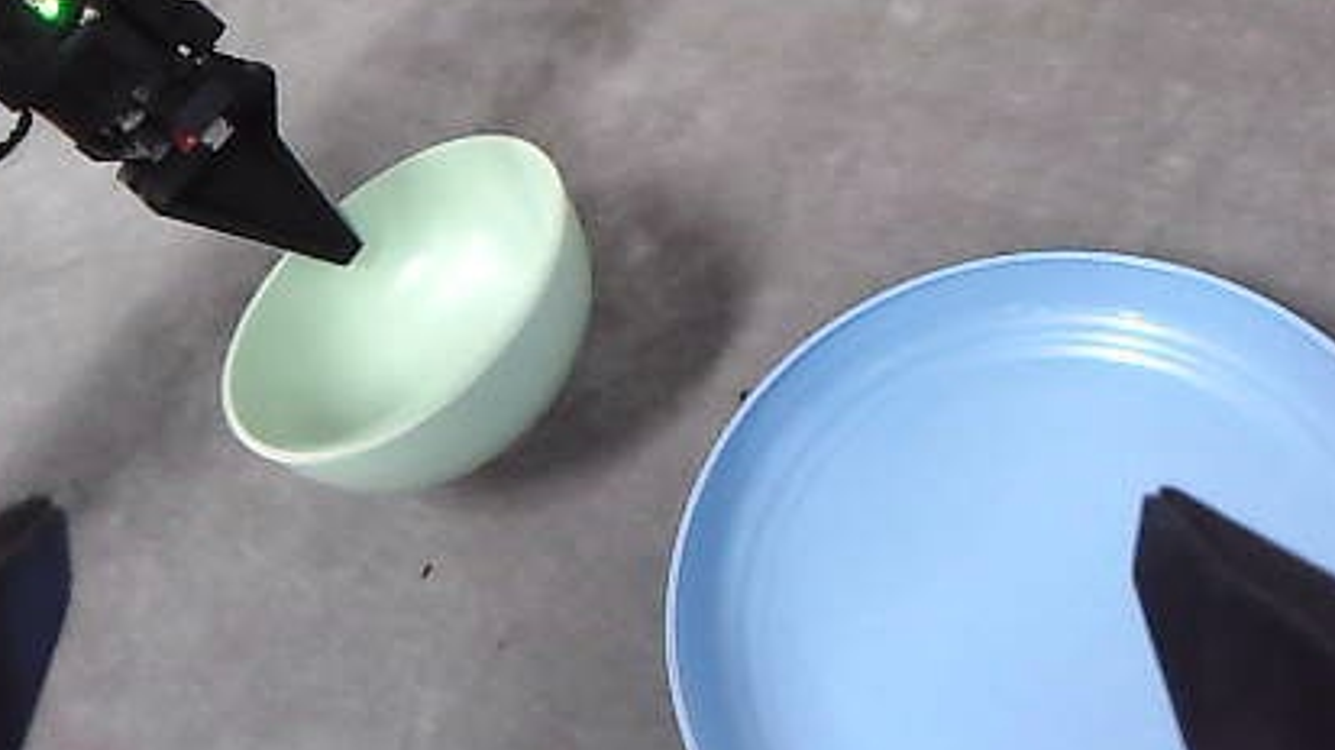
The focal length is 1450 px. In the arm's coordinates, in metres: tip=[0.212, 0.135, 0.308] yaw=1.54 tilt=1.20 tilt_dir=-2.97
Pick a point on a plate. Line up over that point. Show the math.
Plate: at (1061, 619)
Where the gripper would land: below the picture
Gap right in the picture ≈ 0.001 m
Gap up in the picture ≈ 0.127 m
Picture right, in the arm's axes = (cos(yaw), sin(yaw)) = (cos(1.54), sin(1.54)) = (0.031, 1.000)
Picture up, in the arm's axes = (-sin(yaw), cos(yaw)) = (-1.000, 0.031)
Move = gap right * picture right + gap up * picture up = 0.001 * (0.031, 1.000) + 0.127 * (-1.000, 0.031) = (-0.127, 0.005) m
Goal = tip + move = (0.212, 0.135) + (-0.127, 0.005) = (0.085, 0.140) m
Distance to move = sqrt((-0.127)^2 + 0.005^2) = 0.127 m
Lined up already (within 0.02 m)? 0.127 >= 0.02, so no
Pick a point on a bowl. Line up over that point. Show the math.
Bowl: at (418, 328)
Where the gripper would land: below the picture
Gap right in the picture ≈ -0.196 m
Gap up in the picture ≈ 0.274 m
Picture right, in the arm's axes = (cos(yaw), sin(yaw)) = (cos(1.54), sin(1.54)) = (0.031, 1.000)
Picture up, in the arm's axes = (-sin(yaw), cos(yaw)) = (-1.000, 0.031)
Move = gap right * picture right + gap up * picture up = -0.196 * (0.031, 1.000) + 0.274 * (-1.000, 0.031) = (-0.280, -0.188) m
Goal = tip + move = (0.212, 0.135) + (-0.280, -0.188) = (-0.068, -0.053) m
Distance to move = sqrt((-0.280)^2 + (-0.188)^2) = 0.337 m
Lined up already (within 0.02 m)? 0.337 >= 0.02, so no
